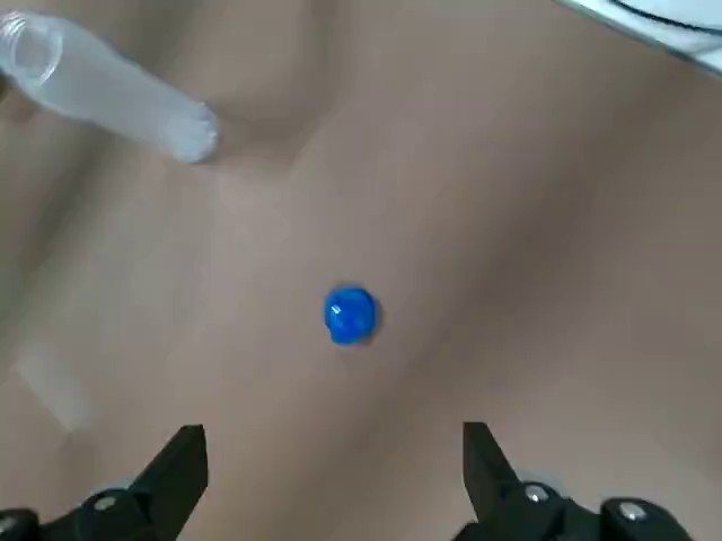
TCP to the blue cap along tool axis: 33.9 centimetres
